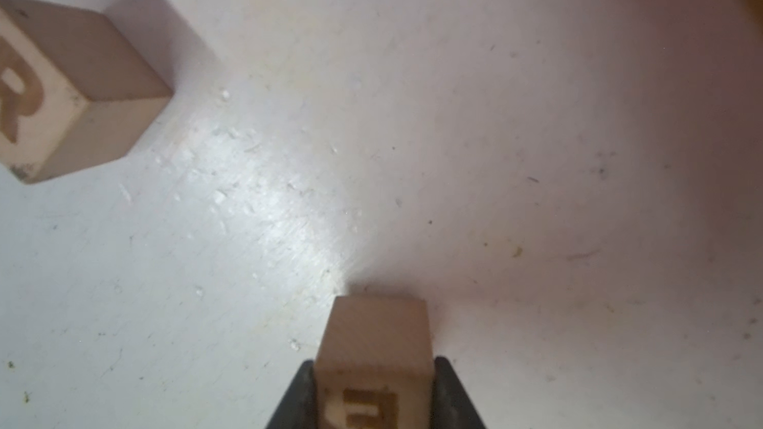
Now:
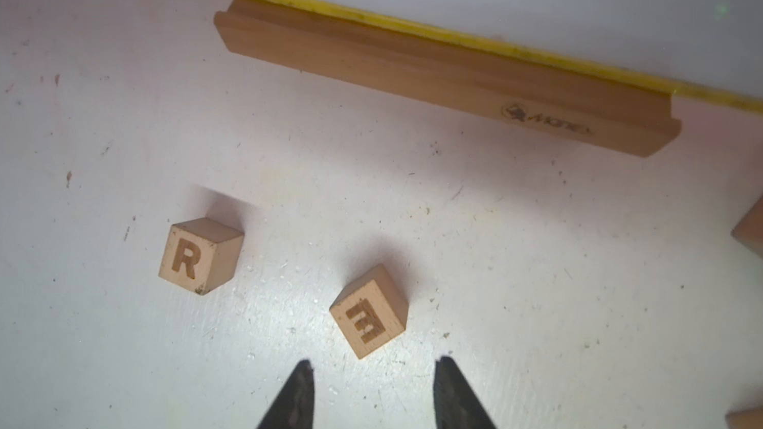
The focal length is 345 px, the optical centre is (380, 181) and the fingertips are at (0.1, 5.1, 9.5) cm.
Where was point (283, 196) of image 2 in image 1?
[278, 71]
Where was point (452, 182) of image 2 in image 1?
[589, 234]
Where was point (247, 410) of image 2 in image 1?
[85, 351]
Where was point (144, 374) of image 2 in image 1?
out of view
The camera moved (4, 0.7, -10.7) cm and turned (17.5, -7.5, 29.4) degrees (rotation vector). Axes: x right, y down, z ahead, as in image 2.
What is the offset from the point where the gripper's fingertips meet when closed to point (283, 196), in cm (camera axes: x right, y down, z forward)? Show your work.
Same point in image 1: (278, 71)
Lens distortion: small
Corrected for the turn = (278, 71) rotated by (-17.5, 7.5, -29.4) degrees = (314, 226)
Parallax in x = 314 - 283 = 31 px
Pixels from centre = 314 - 380 = -66 px
Depth = (focal length × move right - pixels from centre × move ahead) / parallax = (345 × 4 - (-66) × (-10.7)) / 31 = (1380 - 706.2) / 31 = 673.8 / 31 = 21.7 cm
Right of the camera = (x - centre x) × depth / focal length = (283 - 380) × 21.7 / 345 = -6.1 cm
Down from the camera = (y - centre y) × depth / focal length = (196 - 181) × 21.7 / 345 = 0.9 cm
Offset = (right, down, depth) - fingertips = (-6.1, 0.9, 21.7) - (0.1, 5.1, 9.5) = (-6.2, -4.2, 12.2) cm
If I closed now, would that point be between the fingertips? no
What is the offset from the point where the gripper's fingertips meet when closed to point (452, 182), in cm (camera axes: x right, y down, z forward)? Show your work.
Same point in image 1: (589, 234)
Lens distortion: small
Corrected for the turn = (589, 234) rotated by (-17.5, 7.5, -29.4) degrees = (695, 212)
Parallax in x = 695 - 452 = 243 px
Pixels from centre = 695 - 380 = 315 px
Depth = (focal length × move right - pixels from centre × move ahead) / parallax = (345 × 4 - 315 × (-10.7)) / 243 = (1380 - (-3370.5)) / 243 = 4750.5 / 243 = 19.5 cm
Right of the camera = (x - centre x) × depth / focal length = (452 - 380) × 19.5 / 345 = 4.1 cm
Down from the camera = (y - centre y) × depth / focal length = (182 - 181) × 19.5 / 345 = 0.1 cm
Offset = (right, down, depth) - fingertips = (4.1, 0.1, 19.5) - (0.1, 5.1, 9.5) = (4.0, -5.0, 10.0) cm
If I closed now, would that point be between the fingertips? no
